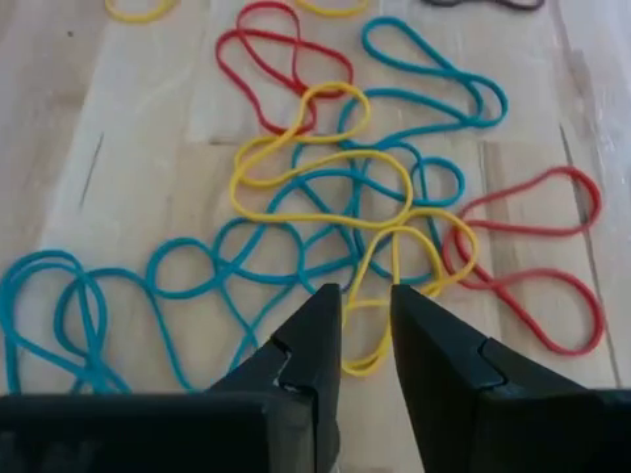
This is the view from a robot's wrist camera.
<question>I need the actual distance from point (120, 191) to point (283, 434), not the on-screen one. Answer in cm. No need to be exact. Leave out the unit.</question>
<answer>16</answer>
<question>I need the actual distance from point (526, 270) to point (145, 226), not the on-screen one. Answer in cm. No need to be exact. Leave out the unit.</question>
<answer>15</answer>
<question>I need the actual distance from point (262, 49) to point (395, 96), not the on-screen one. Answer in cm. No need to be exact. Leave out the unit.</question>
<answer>7</answer>
